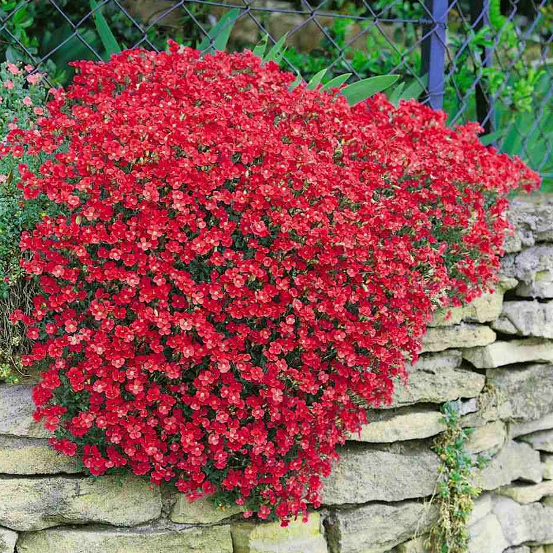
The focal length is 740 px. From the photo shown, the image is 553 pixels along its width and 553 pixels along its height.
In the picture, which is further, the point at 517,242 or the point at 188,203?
the point at 517,242

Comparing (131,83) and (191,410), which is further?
(131,83)

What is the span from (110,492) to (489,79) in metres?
2.74

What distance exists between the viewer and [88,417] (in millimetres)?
1932

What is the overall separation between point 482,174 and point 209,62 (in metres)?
1.04

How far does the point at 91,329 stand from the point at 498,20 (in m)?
3.25

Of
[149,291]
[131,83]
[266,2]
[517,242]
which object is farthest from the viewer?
[266,2]

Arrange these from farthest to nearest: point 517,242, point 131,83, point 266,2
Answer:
point 266,2 > point 517,242 > point 131,83

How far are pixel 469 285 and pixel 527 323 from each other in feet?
1.53

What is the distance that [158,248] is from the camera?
2.04m

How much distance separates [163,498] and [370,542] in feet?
2.45

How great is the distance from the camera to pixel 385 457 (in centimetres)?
255

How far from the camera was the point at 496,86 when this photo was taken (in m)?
3.77

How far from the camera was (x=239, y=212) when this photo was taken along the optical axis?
2.13 m

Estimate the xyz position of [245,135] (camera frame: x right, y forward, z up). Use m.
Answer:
(-0.09, 2.15, 0.41)

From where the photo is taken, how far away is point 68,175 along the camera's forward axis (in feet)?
6.72

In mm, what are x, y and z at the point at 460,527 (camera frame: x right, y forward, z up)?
(666, 2691, -910)

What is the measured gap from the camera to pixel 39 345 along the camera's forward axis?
209 centimetres

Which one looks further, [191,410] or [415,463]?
[415,463]

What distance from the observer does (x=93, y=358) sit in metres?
1.93

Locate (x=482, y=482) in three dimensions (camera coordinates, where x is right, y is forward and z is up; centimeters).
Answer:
(80, 287, -80)

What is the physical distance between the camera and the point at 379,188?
98.1 inches

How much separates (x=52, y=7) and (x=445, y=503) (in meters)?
3.02
